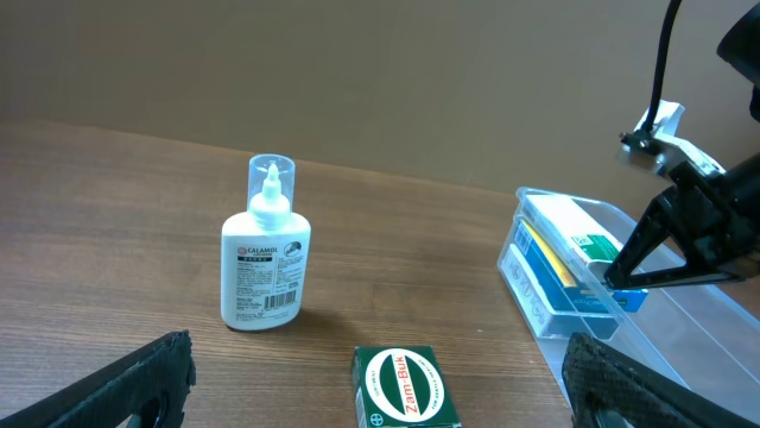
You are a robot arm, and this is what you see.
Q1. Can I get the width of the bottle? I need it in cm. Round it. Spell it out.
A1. six centimetres

